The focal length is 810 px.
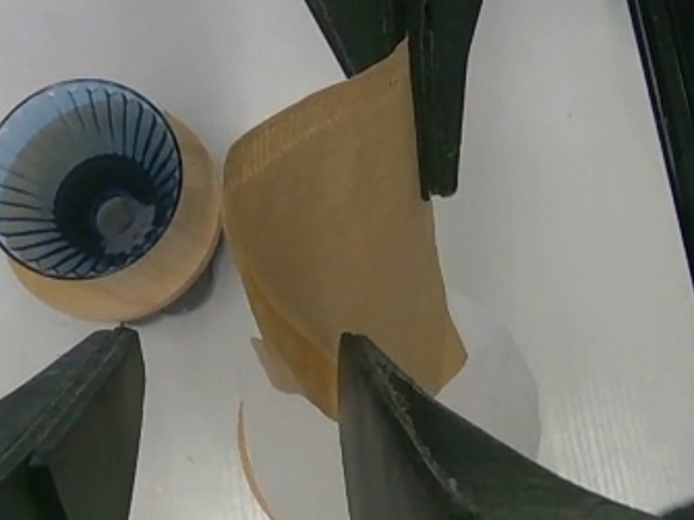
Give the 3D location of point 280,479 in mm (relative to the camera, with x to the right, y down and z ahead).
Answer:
(-24, 78, 289)

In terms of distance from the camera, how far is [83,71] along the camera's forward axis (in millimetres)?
536

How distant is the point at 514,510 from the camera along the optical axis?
71 millimetres

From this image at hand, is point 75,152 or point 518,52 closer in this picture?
point 75,152

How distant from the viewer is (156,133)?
37.7 centimetres

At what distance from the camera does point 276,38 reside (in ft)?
1.767

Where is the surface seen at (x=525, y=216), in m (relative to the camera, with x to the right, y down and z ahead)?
(0.106, -0.026, 0.505)

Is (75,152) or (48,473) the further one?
(75,152)

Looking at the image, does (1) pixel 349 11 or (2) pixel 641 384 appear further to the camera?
(2) pixel 641 384

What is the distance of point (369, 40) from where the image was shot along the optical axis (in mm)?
174

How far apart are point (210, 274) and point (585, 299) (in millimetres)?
224

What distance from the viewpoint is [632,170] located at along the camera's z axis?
1.676 feet

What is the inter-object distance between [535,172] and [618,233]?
0.060m

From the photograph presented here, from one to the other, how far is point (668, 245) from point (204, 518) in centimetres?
31.6

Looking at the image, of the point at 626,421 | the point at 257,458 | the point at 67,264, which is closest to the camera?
the point at 257,458

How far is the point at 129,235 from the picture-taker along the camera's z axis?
435mm

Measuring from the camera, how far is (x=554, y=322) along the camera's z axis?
0.489 meters

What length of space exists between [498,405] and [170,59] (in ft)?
1.160

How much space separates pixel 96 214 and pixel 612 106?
321 mm

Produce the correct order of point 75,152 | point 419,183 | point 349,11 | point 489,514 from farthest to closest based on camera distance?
point 75,152
point 419,183
point 349,11
point 489,514

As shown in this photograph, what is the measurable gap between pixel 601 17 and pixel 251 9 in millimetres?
228

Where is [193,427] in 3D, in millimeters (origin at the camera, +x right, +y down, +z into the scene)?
(-92, 100, 476)

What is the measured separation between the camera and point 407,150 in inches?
7.27
